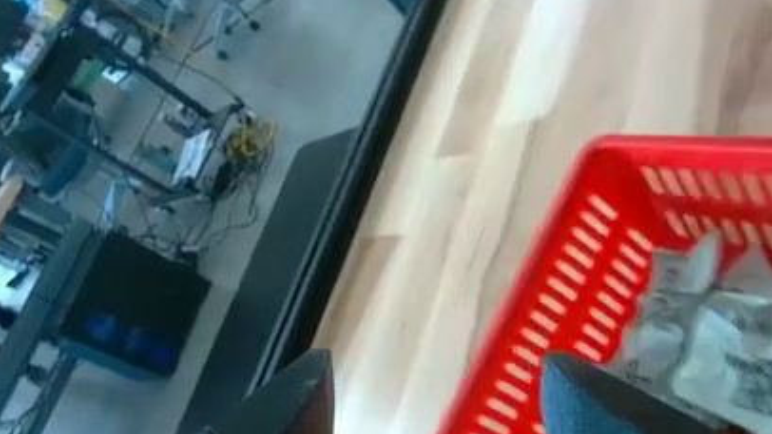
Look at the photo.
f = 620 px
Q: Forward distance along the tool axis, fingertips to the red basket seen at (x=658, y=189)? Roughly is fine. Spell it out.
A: twelve centimetres
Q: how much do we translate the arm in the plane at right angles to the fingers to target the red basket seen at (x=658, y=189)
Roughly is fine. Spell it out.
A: right by nine centimetres, up by one centimetre
